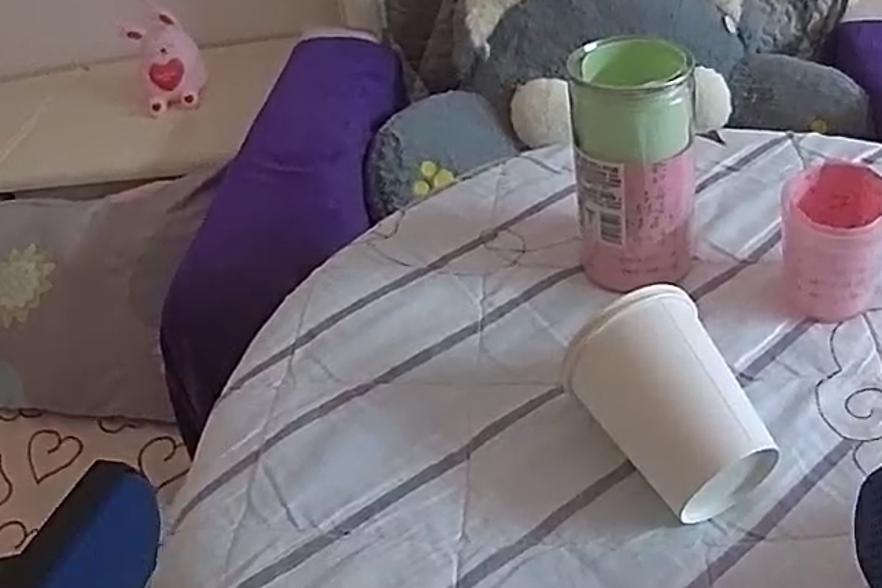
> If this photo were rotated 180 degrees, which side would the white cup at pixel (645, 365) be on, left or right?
left
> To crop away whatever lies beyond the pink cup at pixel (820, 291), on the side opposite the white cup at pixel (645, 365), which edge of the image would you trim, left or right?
right
